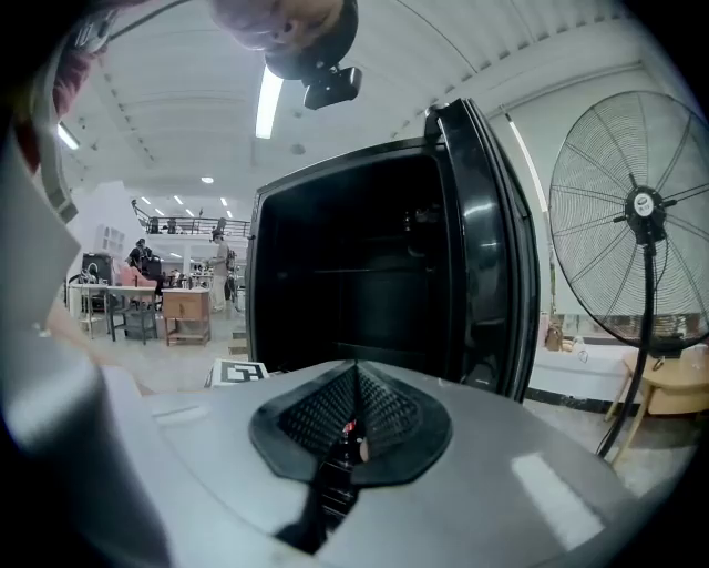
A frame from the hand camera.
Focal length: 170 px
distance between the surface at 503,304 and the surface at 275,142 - 2888mm
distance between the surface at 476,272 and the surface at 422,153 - 160mm
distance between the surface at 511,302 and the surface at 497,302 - 10mm
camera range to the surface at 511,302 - 97mm
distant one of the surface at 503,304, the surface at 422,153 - The surface at 422,153
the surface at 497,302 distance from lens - 105mm
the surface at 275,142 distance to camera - 1793mm
